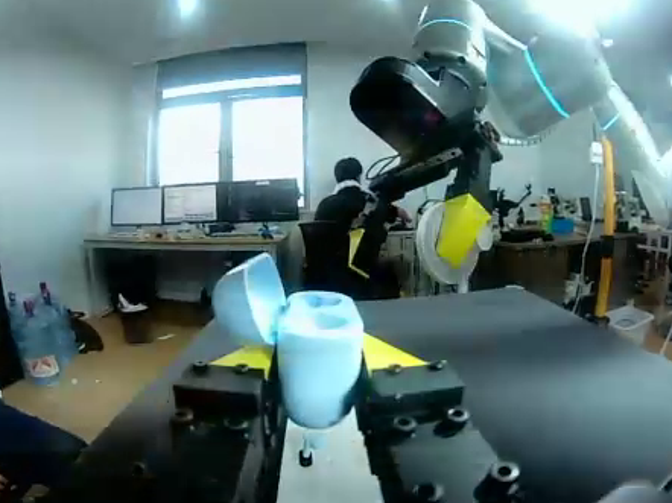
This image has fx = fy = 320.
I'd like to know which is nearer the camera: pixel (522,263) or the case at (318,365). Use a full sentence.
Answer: Between the case at (318,365) and pixel (522,263), the nearer to the camera turns out to be the case at (318,365).
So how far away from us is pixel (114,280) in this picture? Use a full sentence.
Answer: From the lens, pixel (114,280) is about 2.47 meters away.
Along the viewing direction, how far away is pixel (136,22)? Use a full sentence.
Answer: Relative to the camera, pixel (136,22) sits at a depth of 1.82 meters.
